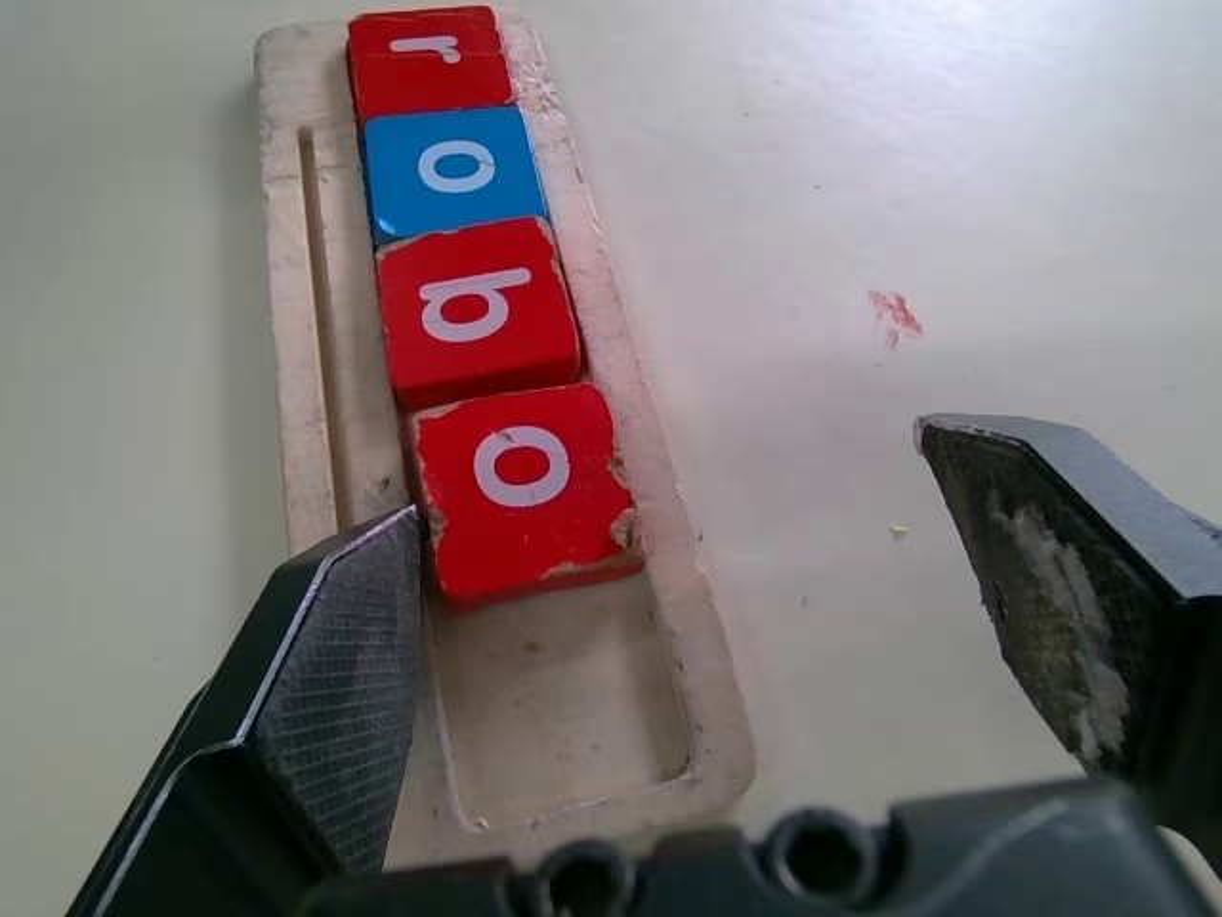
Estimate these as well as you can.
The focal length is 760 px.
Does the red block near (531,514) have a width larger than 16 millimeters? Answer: Yep.
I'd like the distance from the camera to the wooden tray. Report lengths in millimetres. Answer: Looks like 106 millimeters.
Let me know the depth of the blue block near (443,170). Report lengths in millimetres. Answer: The blue block near (443,170) sits about 135 millimeters away.
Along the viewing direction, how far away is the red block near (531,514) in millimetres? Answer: 107 millimeters or so.
